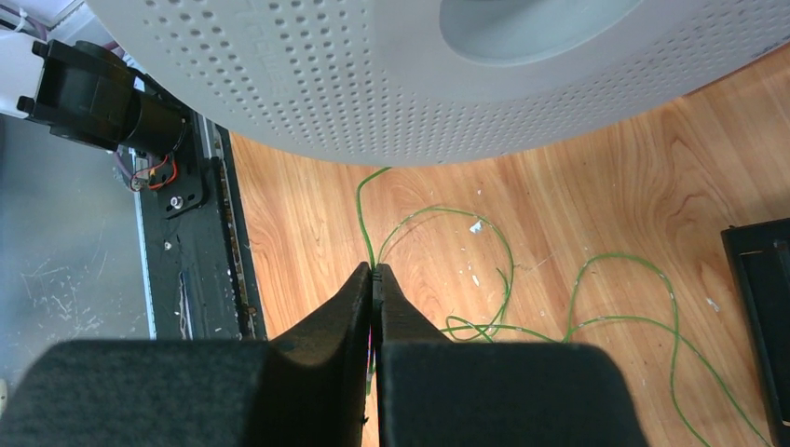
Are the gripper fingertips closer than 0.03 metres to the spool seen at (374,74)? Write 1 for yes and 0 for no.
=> 0
